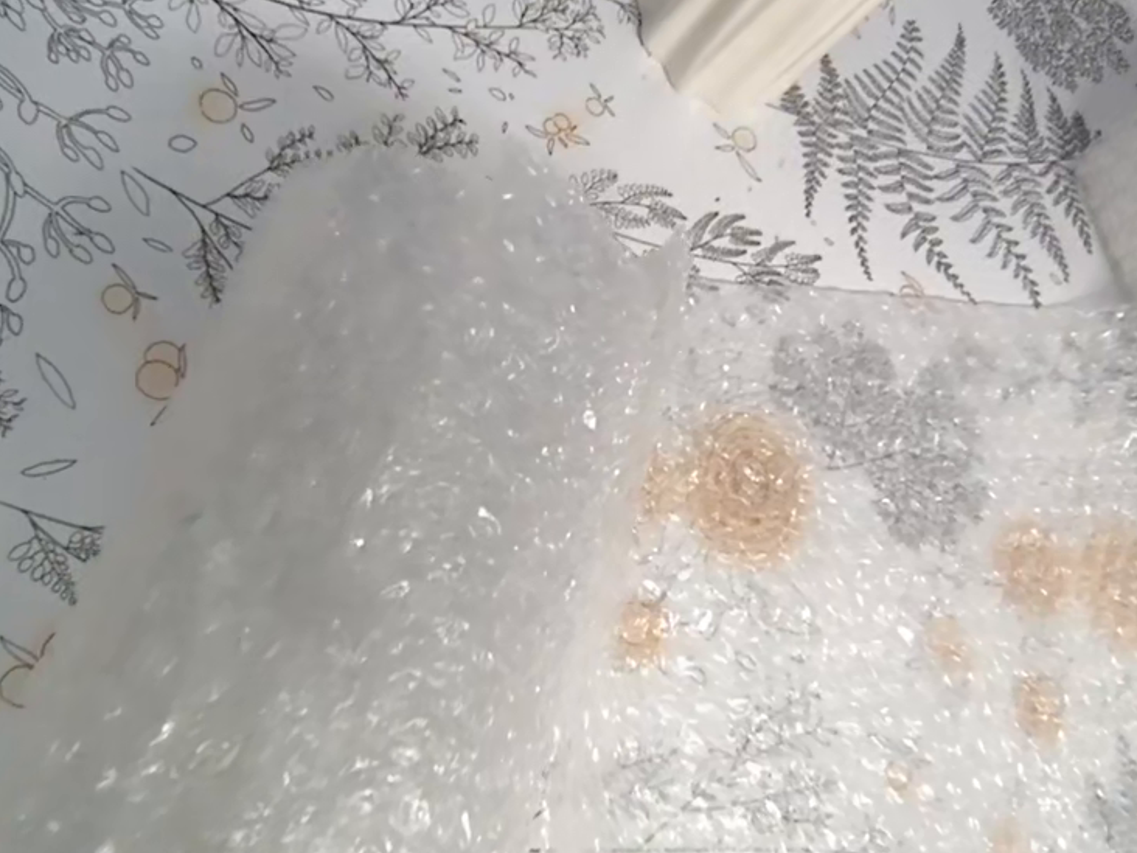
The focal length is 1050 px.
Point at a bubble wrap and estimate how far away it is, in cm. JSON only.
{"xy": [258, 791], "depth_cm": 16.5}
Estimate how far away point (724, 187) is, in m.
0.325
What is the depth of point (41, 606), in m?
0.227
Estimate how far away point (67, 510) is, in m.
0.234
